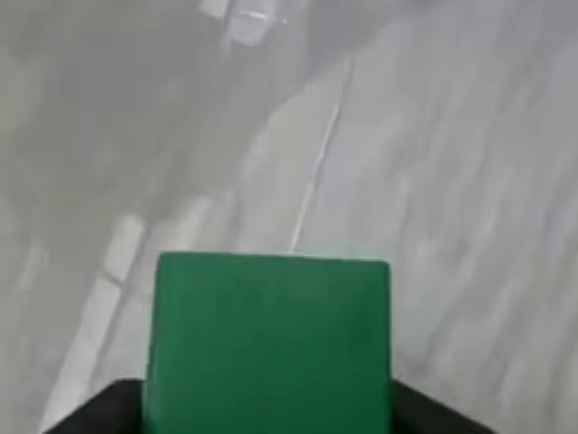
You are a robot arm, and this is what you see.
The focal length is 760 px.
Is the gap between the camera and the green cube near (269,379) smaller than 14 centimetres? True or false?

true

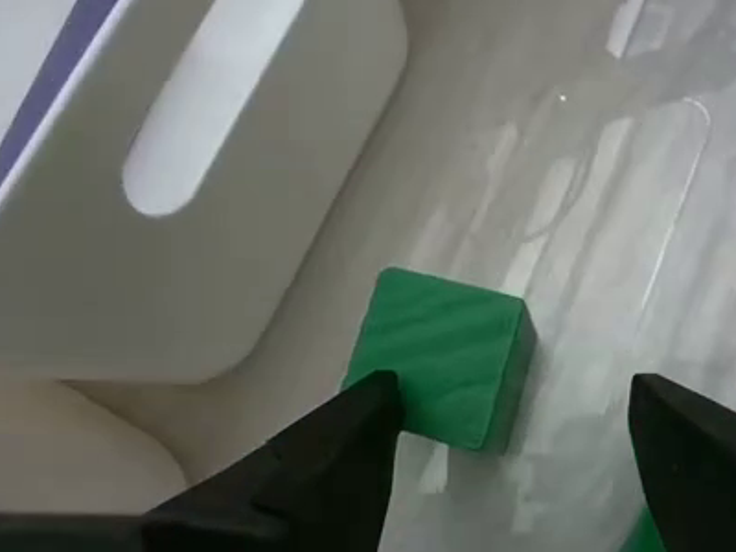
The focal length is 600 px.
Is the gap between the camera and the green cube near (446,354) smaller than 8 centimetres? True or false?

false

